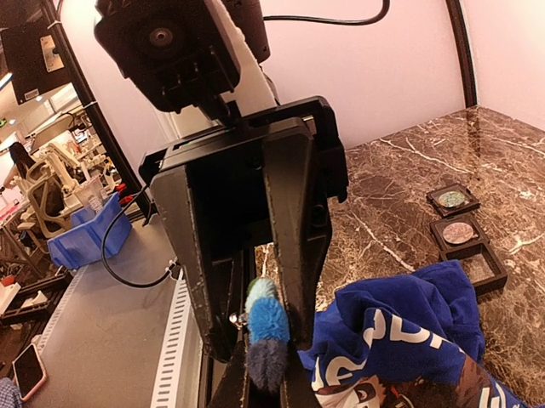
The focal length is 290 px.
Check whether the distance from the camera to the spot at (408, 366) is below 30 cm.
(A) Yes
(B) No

(A) Yes

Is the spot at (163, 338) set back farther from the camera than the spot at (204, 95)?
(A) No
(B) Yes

(B) Yes

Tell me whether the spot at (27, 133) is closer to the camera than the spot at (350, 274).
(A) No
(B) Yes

(A) No

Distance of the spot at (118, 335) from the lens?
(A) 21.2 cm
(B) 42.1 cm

(B) 42.1 cm

